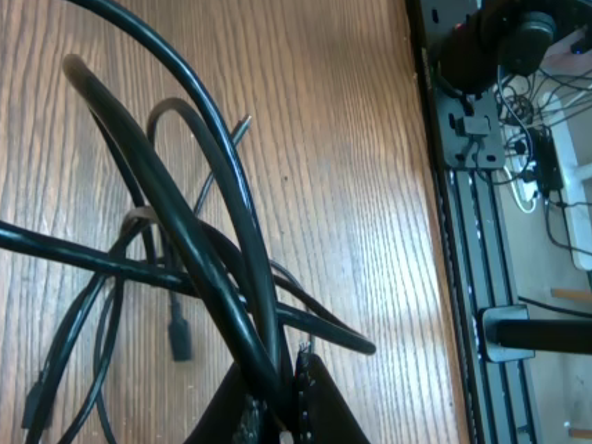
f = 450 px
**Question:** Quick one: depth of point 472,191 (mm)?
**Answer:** 426 millimetres

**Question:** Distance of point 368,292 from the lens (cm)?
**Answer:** 38.9 centimetres

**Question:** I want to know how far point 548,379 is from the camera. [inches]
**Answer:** 54.9 inches

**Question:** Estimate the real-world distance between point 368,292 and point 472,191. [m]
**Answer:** 0.142 metres

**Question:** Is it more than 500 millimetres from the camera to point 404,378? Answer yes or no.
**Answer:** no

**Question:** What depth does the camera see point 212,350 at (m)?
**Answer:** 0.340 metres

